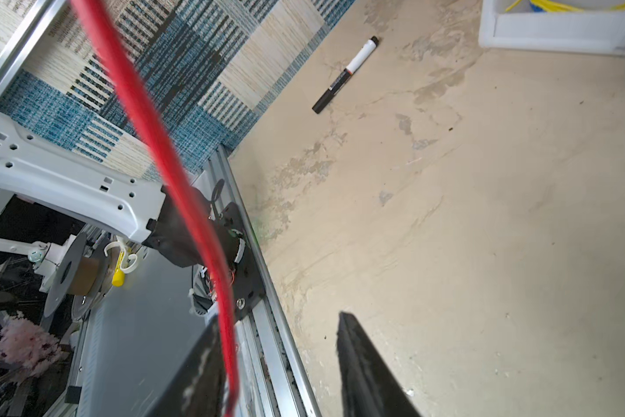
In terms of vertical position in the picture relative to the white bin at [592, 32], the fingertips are further down.
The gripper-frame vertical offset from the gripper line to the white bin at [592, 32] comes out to 7.0 cm up.
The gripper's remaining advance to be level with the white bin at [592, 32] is 18.6 cm.
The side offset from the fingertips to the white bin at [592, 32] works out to 24.5 cm to the right.
